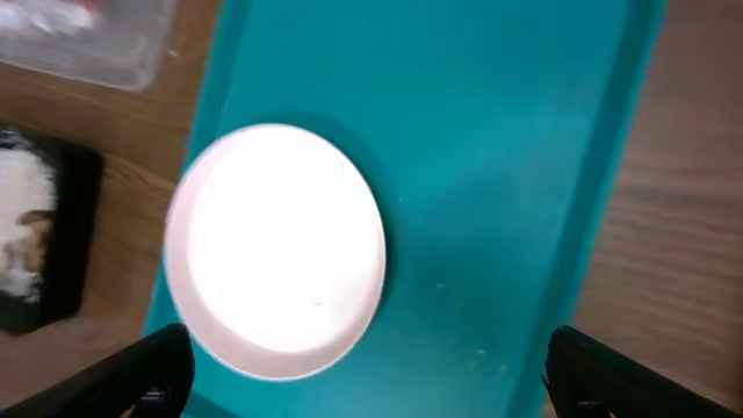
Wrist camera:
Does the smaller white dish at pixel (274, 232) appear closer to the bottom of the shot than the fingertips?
nope
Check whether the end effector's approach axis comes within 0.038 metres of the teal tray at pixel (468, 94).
nope
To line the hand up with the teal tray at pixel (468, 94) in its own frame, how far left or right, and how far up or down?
right 0.066 metres; up 0.035 metres
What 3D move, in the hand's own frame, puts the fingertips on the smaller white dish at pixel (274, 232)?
left 0.075 metres; down 0.070 metres; forward 0.189 metres
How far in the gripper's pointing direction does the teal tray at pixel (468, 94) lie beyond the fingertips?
0.190 metres
